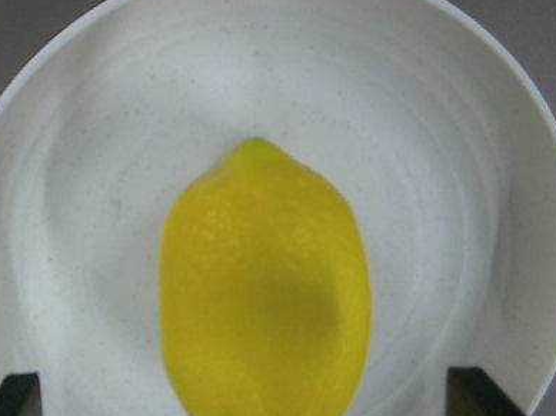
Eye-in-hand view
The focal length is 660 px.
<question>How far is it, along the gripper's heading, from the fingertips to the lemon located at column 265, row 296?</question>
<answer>0.009 m.</answer>
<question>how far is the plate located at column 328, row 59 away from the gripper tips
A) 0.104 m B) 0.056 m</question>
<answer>A) 0.104 m</answer>
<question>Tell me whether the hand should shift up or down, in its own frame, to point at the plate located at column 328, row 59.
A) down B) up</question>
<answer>B) up</answer>
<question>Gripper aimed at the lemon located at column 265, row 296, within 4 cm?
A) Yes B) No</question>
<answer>A) Yes</answer>
